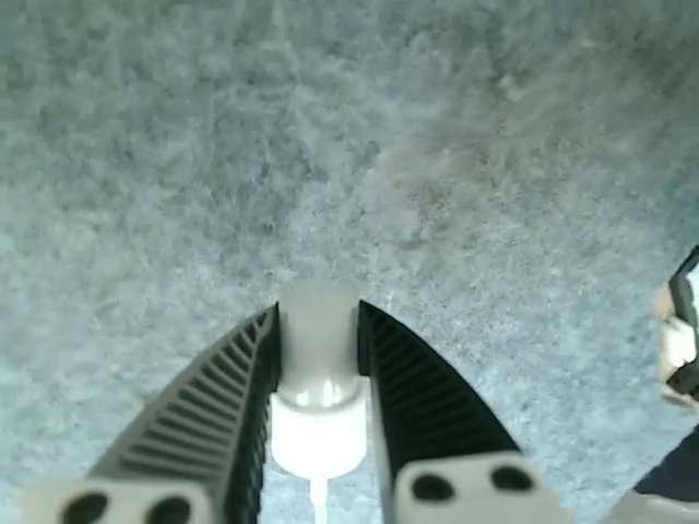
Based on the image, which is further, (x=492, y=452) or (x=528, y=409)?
(x=528, y=409)

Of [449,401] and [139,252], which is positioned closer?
[449,401]

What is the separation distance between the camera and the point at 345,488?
0.214 meters

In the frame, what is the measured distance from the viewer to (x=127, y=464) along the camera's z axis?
0.263ft

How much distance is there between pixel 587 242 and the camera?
0.194 m

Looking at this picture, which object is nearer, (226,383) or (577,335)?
(226,383)

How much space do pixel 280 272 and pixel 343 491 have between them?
11.0cm

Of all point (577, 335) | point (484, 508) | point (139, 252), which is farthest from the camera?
point (577, 335)

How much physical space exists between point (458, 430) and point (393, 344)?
3.0 cm

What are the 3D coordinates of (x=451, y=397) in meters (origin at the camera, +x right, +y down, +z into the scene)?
(0.022, 0.027, 0.098)

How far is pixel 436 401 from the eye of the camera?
0.097 m

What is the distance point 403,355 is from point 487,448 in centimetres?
3.1

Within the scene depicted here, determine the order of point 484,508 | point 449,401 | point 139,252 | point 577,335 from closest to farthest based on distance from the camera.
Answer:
1. point 484,508
2. point 449,401
3. point 139,252
4. point 577,335

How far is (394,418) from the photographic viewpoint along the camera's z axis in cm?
9.3

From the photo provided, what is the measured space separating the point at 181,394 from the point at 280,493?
130mm

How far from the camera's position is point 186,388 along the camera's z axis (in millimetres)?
100

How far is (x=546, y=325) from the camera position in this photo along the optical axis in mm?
209

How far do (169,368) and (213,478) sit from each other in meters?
0.095

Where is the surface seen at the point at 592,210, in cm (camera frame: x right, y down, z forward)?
(9.5, -1.9, 18.7)

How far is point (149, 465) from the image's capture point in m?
0.080

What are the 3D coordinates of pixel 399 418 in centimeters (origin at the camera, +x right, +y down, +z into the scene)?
(1.1, 3.0, 9.3)

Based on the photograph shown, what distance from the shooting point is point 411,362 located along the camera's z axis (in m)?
0.109
